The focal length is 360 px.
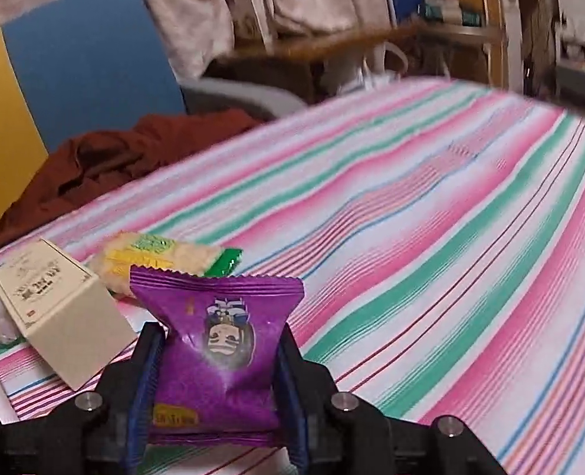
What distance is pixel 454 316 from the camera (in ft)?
0.569

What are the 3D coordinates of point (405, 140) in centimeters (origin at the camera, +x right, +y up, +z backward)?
(11.7, 9.5, -34.5)

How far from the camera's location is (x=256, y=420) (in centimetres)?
8.9

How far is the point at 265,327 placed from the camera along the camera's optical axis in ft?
0.337

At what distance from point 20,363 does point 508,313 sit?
0.296 meters

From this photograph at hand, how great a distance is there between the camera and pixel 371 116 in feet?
1.345

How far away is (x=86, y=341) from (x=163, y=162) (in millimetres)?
423

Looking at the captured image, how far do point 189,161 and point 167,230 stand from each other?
13.4cm

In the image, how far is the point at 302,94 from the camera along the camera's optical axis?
2.810 feet

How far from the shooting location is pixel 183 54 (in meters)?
0.972

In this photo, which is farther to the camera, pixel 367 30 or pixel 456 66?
pixel 456 66

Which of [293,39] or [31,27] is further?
[293,39]

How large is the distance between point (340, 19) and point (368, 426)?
4.506 feet

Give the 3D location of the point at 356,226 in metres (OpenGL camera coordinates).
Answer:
(0.044, 0.008, -0.246)

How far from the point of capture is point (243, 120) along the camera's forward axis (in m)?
0.555

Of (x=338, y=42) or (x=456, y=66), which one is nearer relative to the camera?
(x=338, y=42)

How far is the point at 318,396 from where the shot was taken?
8.2 centimetres

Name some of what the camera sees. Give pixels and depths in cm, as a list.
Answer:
- striped tablecloth (489,273): 19.2 cm
- purple snack packet (220,346): 9.6 cm
